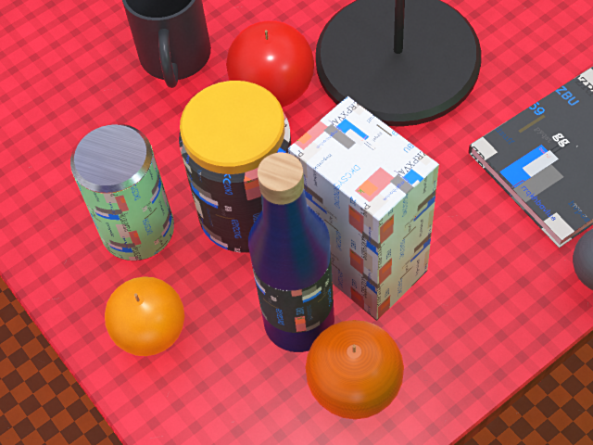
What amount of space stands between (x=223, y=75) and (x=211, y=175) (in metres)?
0.230

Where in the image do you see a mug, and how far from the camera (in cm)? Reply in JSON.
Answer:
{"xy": [170, 37], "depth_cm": 98.5}

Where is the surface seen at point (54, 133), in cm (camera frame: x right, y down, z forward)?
(-23.0, -8.4, 101.5)

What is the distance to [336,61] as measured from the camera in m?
1.017

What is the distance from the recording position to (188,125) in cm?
83.9

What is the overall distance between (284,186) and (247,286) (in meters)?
0.240

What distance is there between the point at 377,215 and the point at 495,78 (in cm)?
32.3

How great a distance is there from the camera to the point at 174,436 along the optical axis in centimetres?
85.9

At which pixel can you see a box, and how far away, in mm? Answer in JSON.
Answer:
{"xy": [370, 203], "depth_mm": 760}

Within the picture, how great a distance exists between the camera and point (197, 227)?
0.955 metres

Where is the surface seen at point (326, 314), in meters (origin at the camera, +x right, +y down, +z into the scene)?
(0.024, 0.074, 0.855)

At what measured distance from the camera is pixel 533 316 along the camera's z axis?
894mm

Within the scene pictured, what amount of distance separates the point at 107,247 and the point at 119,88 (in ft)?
0.599

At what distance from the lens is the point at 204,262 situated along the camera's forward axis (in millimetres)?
937

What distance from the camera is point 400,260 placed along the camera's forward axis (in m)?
0.847

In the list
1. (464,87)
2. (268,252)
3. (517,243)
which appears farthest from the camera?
(464,87)

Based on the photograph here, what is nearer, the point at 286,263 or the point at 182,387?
the point at 286,263

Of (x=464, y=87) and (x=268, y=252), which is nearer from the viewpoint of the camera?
(x=268, y=252)

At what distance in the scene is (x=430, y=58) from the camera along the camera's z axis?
3.321 feet
